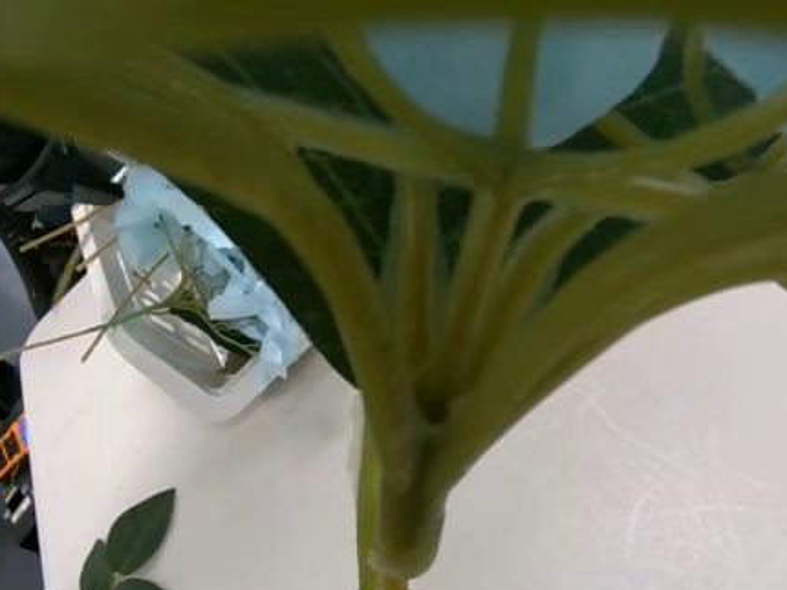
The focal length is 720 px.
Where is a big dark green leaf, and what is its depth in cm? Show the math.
Pixel: (138, 534)
Endpoints: (110, 562), (175, 497)
Apparent size = sqrt((175 - 110)^2 + (562 - 497)^2) = 92 px
True size ≈ 7.0 cm
Depth = focal length * true size / apparent size = 720 * 7.0 / 92 = 54.8 cm
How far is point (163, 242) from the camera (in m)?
0.537
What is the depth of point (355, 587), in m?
0.440
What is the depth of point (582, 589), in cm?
36.1
